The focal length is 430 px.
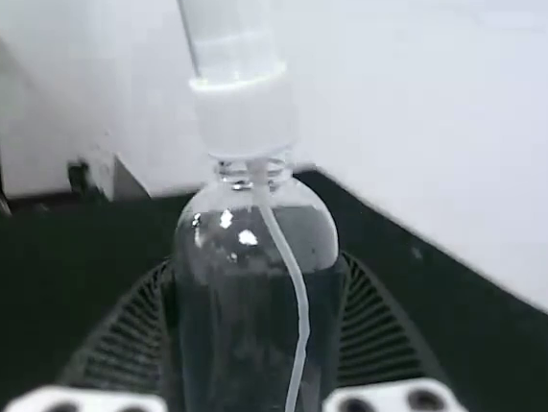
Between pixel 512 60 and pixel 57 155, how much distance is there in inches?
53.32

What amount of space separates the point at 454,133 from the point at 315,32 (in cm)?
19.1

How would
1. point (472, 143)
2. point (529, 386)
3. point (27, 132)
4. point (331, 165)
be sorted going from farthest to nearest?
point (27, 132), point (331, 165), point (472, 143), point (529, 386)

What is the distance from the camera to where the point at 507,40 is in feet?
1.035

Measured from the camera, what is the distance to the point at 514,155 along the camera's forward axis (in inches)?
13.24

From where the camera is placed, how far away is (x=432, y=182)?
39.7 centimetres

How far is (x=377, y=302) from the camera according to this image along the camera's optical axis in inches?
4.11

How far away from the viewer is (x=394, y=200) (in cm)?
43.5

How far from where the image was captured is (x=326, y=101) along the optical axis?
475 mm

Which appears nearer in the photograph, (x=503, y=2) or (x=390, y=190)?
(x=503, y=2)

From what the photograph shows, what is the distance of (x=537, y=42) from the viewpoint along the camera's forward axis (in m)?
0.301

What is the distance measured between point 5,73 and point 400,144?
123.5 cm

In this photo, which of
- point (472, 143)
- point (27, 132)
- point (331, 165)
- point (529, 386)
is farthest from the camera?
point (27, 132)

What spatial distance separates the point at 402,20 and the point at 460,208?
17.3 cm

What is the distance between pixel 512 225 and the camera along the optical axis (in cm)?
35.5

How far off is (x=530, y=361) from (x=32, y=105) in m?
1.383

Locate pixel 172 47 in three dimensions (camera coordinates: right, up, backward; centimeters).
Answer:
(-16.5, 25.7, -70.5)

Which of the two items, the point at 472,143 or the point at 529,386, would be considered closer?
the point at 529,386

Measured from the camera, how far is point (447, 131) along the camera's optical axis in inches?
14.59

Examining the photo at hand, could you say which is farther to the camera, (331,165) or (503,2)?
(331,165)

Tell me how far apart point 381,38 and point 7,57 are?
1191mm

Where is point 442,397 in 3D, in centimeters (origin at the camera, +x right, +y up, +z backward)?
(3.0, -3.4, -7.8)

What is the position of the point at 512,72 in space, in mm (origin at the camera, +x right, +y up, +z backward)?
(175, 98, -317)
